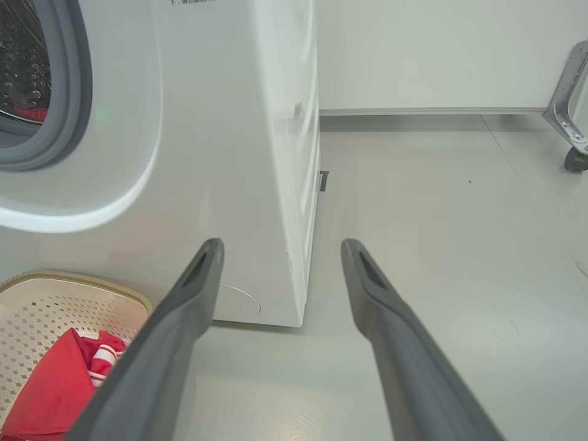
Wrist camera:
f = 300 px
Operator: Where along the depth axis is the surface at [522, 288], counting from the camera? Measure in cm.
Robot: 48.0 cm
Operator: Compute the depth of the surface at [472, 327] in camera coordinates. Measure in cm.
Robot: 44.0 cm
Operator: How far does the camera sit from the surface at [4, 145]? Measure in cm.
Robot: 26.6 cm
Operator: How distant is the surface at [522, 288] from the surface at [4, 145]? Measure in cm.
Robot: 69.0 cm
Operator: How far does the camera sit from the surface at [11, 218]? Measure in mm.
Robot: 316 mm
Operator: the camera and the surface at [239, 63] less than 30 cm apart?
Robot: Yes
